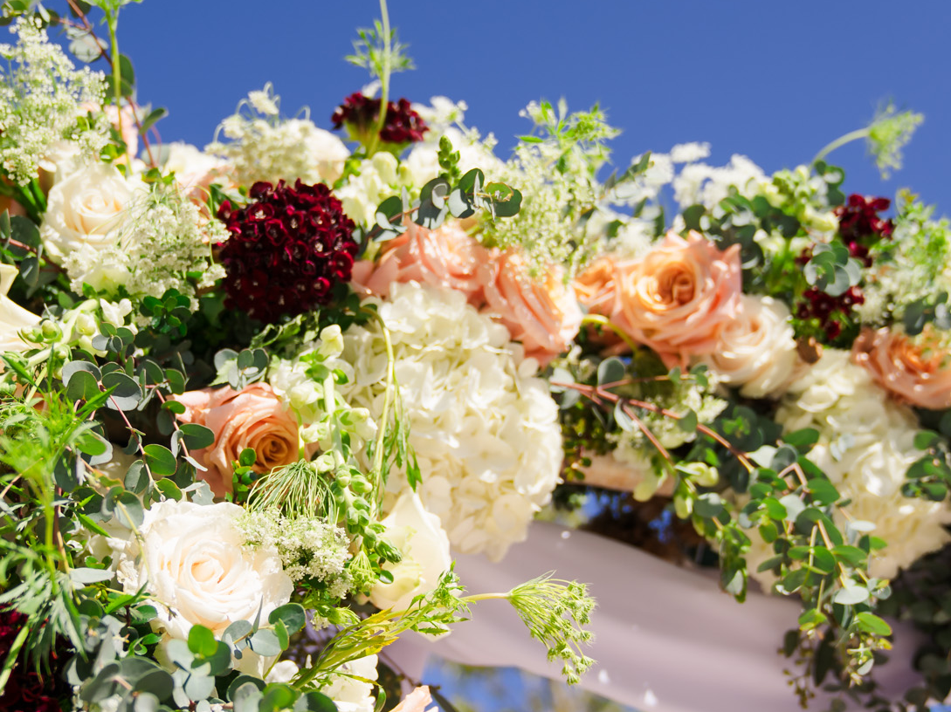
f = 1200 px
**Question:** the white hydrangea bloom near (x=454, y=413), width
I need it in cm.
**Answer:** I'd say 14.5 centimeters.

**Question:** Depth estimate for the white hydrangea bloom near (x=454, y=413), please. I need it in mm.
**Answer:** Estimated at 661 millimeters.

